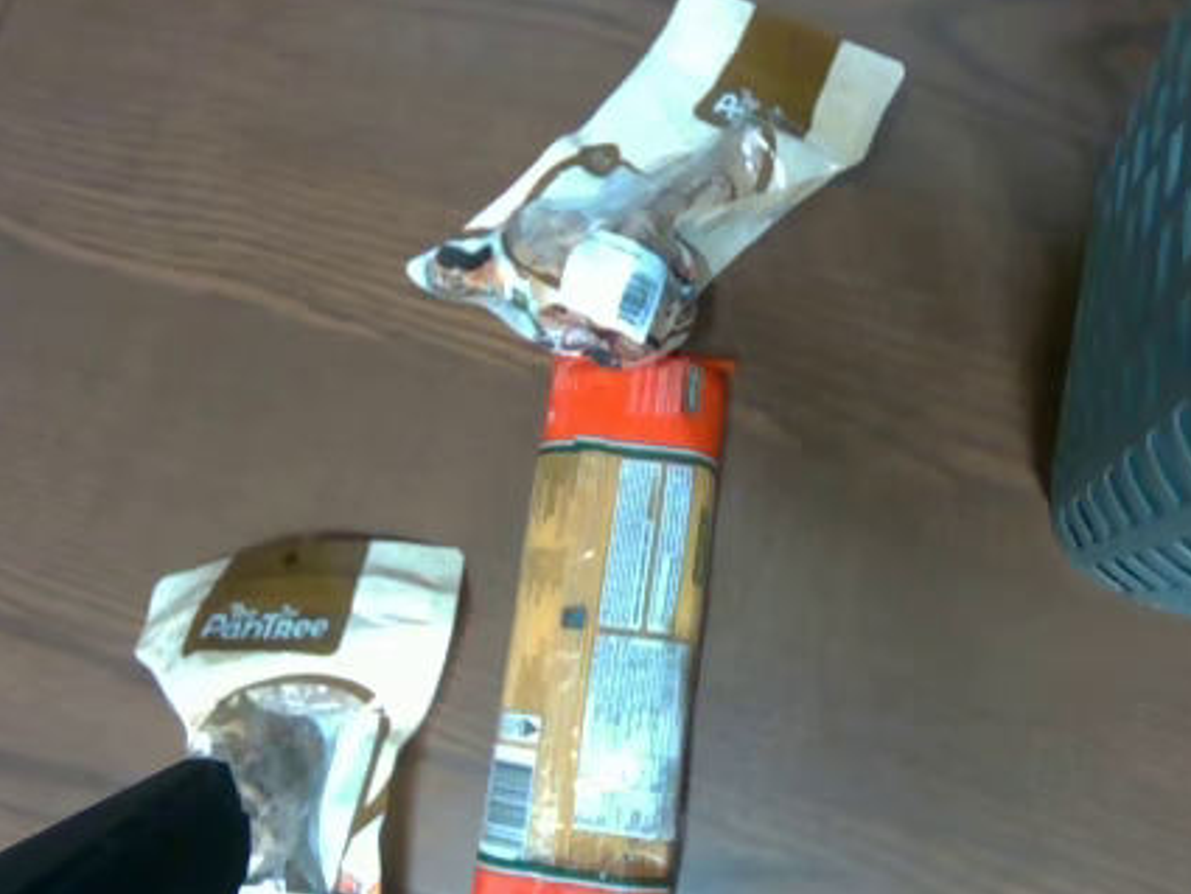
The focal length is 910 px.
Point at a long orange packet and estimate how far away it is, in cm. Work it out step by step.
Pixel: (589, 755)
Opposite edges: (508, 665), (691, 692)
Size in the image = √((691 − 508)² + (692 − 665)²) = 185 px
Physical size ≈ 8.1 cm
Depth = focal length × physical size / size in the image = 910 × 8.1 / 185 = 39.8 cm
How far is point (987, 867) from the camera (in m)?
0.39
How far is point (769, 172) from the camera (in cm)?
43.4
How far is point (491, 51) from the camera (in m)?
0.51
